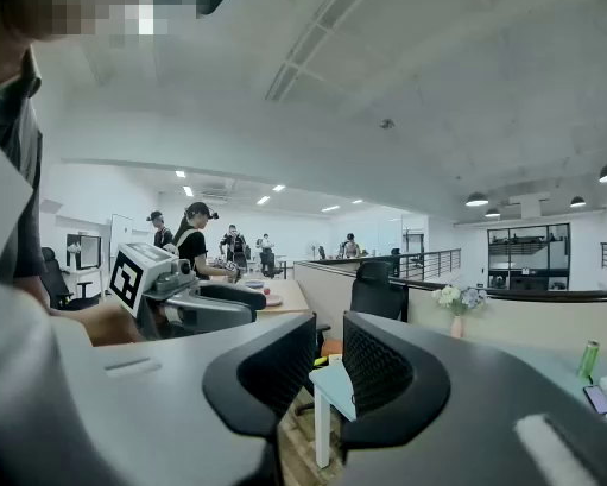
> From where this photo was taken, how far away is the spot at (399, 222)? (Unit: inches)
It's roughly 198.8 in from the lens.
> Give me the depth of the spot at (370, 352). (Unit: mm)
About 78 mm from the camera.
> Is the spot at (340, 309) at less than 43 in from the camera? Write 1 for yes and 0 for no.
0
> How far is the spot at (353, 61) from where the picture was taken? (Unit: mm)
Estimated at 1459 mm.
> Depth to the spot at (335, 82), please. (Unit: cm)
176.3 cm from the camera.
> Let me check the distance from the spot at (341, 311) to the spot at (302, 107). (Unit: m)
Straight line: 2.838 m.
